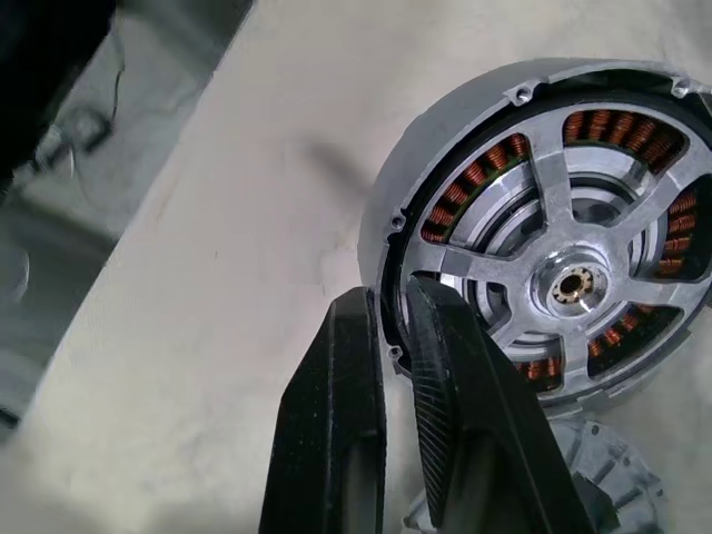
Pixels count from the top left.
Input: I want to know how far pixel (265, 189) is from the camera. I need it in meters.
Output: 0.17 meters
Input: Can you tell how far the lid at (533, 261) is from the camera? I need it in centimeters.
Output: 10 centimeters
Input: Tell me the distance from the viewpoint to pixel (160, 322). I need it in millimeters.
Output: 164 millimeters
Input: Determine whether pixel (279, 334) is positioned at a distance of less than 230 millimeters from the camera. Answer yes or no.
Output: yes
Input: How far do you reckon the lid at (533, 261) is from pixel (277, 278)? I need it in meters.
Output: 0.09 meters
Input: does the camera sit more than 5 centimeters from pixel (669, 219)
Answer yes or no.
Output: yes
